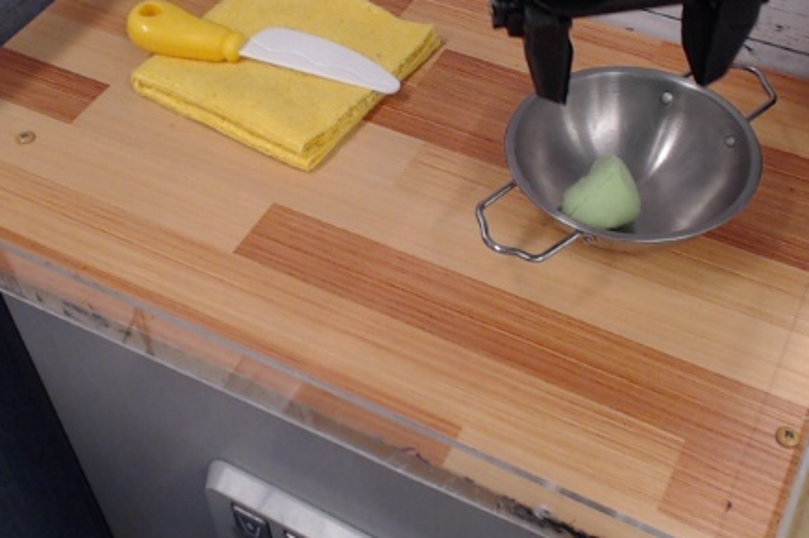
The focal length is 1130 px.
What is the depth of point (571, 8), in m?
0.38
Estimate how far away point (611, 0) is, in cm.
37.7
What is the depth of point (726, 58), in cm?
39.7
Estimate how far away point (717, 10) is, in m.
0.38
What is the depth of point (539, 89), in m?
0.40
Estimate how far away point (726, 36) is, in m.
0.39
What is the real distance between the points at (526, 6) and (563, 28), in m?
0.01
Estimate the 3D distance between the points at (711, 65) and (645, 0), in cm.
4.0
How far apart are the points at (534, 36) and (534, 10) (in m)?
0.009
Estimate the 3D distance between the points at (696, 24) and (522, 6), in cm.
7.3
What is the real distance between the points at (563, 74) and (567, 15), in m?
0.03
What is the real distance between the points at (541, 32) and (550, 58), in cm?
1.5
